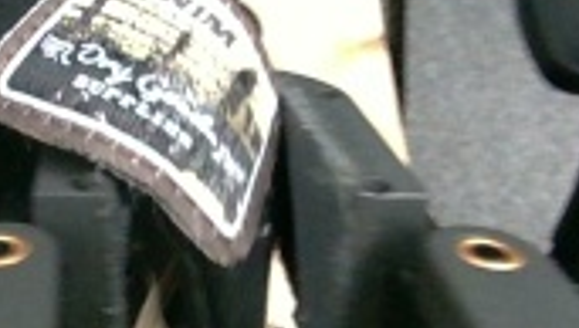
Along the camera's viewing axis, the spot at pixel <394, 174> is 8.4 centimeters out.
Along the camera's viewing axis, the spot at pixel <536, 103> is 132.0 centimeters out.
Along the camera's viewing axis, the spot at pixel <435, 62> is 132.8 centimeters out.
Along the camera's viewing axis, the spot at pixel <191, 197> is 8.3 centimeters out.
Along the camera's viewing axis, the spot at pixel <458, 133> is 125.2 centimeters out.
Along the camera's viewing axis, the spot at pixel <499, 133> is 126.9 centimeters out.
